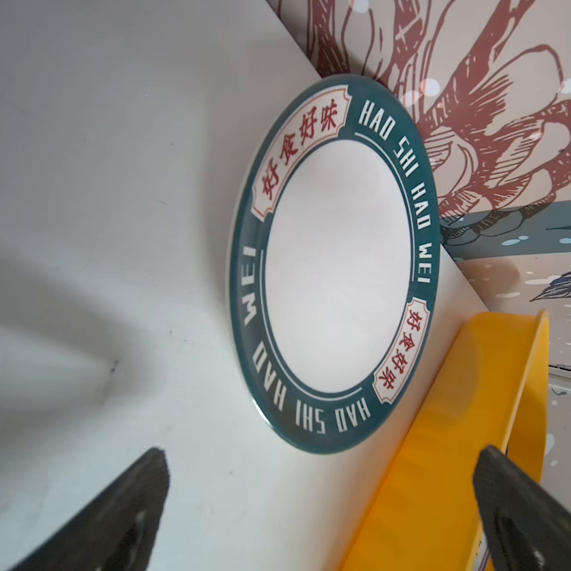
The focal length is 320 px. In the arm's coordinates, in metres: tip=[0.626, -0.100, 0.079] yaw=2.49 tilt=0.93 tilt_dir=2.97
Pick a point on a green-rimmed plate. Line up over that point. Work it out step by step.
Green-rimmed plate: at (334, 267)
Where the gripper would land: (210, 404)
Error right in the image ≈ 0.074 m
Error up in the image ≈ 0.049 m
Image right, in the arm's axes = (cos(yaw), sin(yaw)) = (cos(2.49), sin(2.49)) = (-0.795, 0.606)
Image up, in the arm's axes = (-sin(yaw), cos(yaw)) = (-0.606, -0.795)
Move = error right · image right + error up · image up = 0.074 · (-0.795, 0.606) + 0.049 · (-0.606, -0.795) = (-0.089, 0.006) m
Goal = tip + move = (0.626, -0.100) + (-0.089, 0.006) = (0.537, -0.094) m
Length of the move = √((-0.089)² + 0.006²) = 0.089 m
Lined up before moving (within 0.02 m)? 0.089 ≥ 0.02, so no
